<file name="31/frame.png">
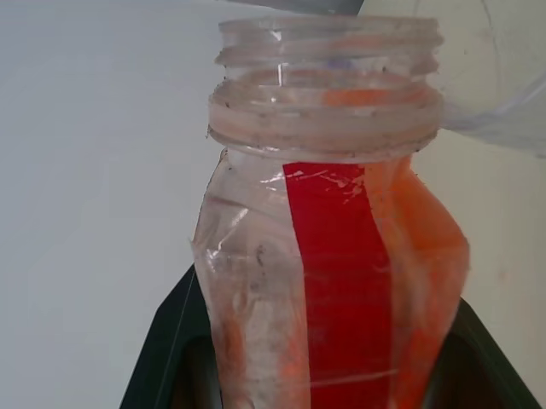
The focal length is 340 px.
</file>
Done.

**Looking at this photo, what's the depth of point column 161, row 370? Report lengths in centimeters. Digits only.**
5.6

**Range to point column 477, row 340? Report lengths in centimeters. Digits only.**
6.6

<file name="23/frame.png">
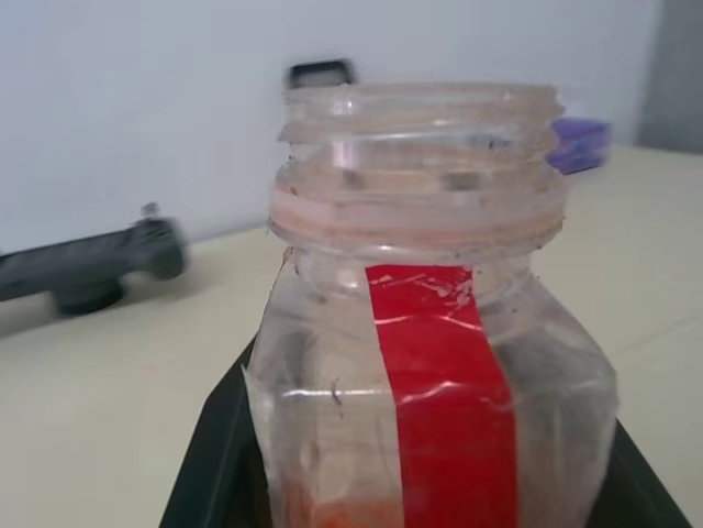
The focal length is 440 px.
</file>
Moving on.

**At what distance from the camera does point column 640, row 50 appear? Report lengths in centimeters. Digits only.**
80.3

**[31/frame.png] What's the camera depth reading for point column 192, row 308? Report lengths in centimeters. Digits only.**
6.7

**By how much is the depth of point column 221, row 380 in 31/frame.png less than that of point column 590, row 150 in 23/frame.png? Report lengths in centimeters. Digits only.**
57.6

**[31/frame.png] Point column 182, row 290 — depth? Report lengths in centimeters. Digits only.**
7.1

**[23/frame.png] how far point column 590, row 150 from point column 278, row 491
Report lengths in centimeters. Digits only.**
71.2

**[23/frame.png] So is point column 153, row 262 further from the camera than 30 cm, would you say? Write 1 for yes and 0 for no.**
1

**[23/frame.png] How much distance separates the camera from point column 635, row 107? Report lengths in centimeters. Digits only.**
83.2

